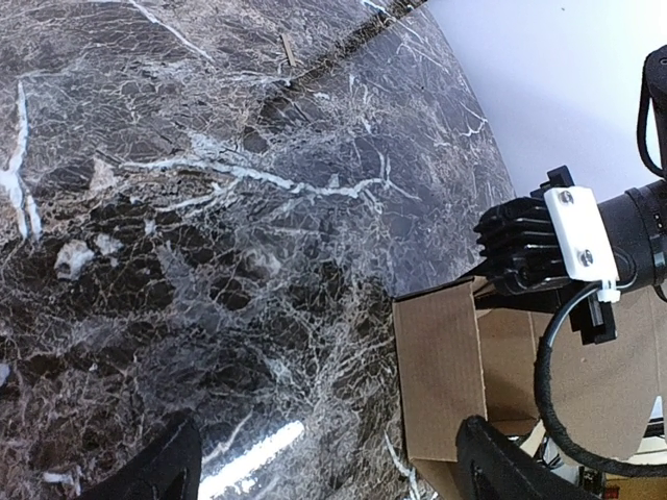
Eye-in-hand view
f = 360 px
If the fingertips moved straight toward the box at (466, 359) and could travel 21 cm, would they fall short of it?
Nope
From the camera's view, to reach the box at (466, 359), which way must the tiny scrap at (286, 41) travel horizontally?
Right
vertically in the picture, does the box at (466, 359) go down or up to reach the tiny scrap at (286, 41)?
Up
